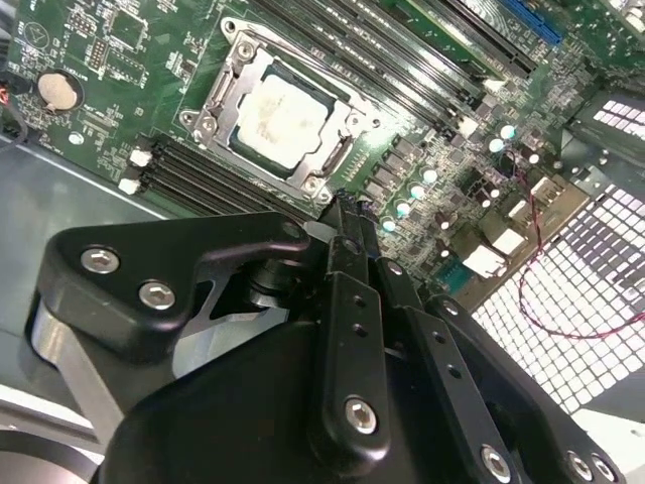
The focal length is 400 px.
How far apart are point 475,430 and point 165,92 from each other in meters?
0.22

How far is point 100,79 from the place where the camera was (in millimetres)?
219

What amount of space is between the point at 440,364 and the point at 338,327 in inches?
0.90

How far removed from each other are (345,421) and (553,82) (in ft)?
0.77

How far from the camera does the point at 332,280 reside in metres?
0.10

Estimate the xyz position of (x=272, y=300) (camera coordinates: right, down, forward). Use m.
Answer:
(-0.013, 0.016, 0.109)

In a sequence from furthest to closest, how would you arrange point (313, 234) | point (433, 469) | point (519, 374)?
point (313, 234) → point (519, 374) → point (433, 469)

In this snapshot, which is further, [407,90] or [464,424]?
[407,90]

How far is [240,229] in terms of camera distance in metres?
0.10

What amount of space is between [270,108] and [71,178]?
127 mm

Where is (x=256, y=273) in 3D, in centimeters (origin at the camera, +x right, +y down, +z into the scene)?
(-1.7, 0.9, 10.6)

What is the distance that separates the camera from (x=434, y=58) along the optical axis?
0.21 meters

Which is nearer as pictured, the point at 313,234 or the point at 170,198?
the point at 313,234

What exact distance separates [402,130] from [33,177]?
0.688 ft

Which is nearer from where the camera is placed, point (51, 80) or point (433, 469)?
point (433, 469)

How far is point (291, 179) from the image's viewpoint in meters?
0.24

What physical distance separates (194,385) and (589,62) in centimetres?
25.4

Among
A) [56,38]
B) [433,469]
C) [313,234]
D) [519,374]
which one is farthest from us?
[56,38]

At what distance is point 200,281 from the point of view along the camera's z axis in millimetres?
86

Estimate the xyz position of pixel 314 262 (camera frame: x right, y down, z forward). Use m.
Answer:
(-0.002, 0.006, 0.115)

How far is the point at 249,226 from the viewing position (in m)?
0.10

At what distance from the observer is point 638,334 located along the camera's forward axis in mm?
166

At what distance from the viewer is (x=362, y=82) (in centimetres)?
21.9
